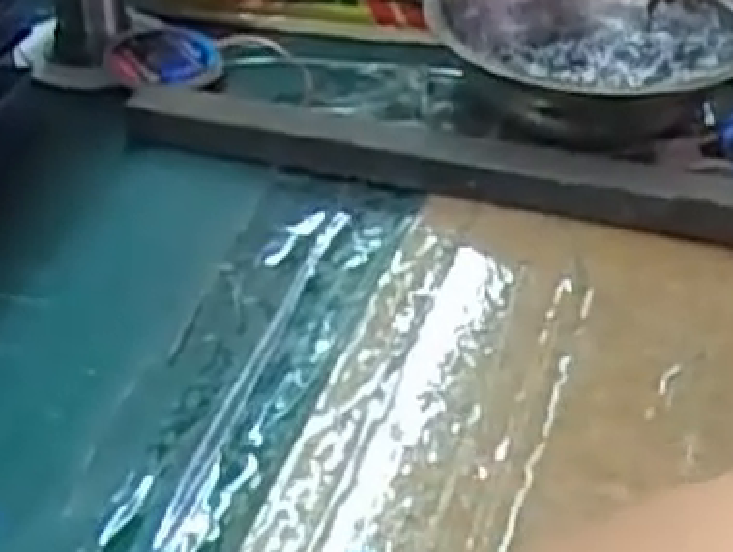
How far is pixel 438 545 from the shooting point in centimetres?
36.7

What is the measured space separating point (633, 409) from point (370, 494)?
0.275ft

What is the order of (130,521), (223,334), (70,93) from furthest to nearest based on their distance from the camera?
(70,93)
(223,334)
(130,521)

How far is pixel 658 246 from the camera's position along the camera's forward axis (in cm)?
46.5

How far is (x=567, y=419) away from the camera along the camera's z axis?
1.303 ft

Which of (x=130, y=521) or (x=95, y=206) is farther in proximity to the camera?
(x=95, y=206)

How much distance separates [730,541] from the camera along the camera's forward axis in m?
0.22

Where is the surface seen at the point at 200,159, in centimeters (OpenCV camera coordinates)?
(-6.3, -4.4, 51.4)

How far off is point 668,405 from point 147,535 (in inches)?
6.06

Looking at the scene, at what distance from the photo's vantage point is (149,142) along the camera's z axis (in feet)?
1.71

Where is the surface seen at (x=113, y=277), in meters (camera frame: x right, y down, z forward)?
(-0.084, 0.000, 0.456)

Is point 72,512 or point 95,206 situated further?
point 95,206

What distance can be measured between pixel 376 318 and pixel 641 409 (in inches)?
3.52

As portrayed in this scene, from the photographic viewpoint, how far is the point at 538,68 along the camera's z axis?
55.4cm

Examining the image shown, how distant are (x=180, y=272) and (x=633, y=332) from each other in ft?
0.50

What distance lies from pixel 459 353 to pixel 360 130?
113 millimetres

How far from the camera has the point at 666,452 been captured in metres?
0.39

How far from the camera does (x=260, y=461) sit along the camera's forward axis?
39.2cm

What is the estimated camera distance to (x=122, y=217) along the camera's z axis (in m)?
0.49

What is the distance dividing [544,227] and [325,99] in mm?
121

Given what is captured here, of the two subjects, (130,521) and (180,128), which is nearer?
(130,521)

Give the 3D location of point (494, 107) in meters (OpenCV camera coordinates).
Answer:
(0.050, -0.065, 0.521)

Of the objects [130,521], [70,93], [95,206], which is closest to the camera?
[130,521]
